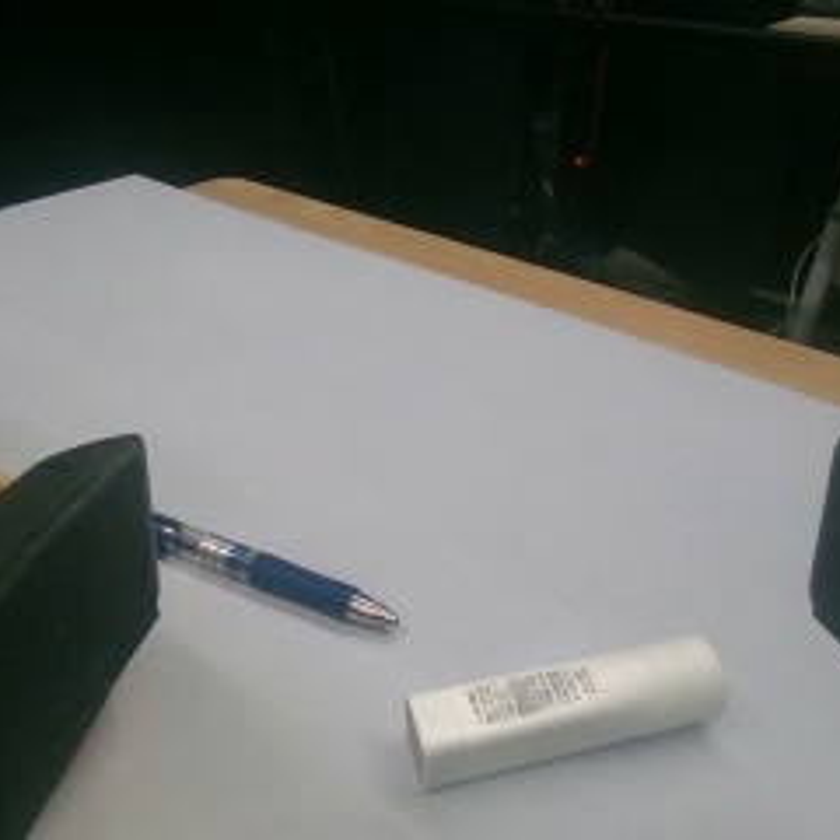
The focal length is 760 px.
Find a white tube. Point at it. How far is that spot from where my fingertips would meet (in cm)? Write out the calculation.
Where the fingertips would meet: pixel (459, 478), depth ~ 11.2 cm
White tube: pixel (568, 712), depth ~ 20.5 cm
Ahead = object depth - fingertip depth = 20.5 - 11.2 = 9.3 cm
Right of the fingertips ~ 3.7 cm
Down from the fingertips ~ 7.0 cm
Straight-line distance = sqrt(ahead**2 + right**2 + down**2) = sqrt(9.3**2 + 3.7**2 + 7.0**2) = 12.2 cm
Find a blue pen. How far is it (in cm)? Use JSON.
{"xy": [271, 579], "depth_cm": 25.9}
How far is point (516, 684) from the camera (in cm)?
21.1
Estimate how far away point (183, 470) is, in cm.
32.1
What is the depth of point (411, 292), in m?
0.472
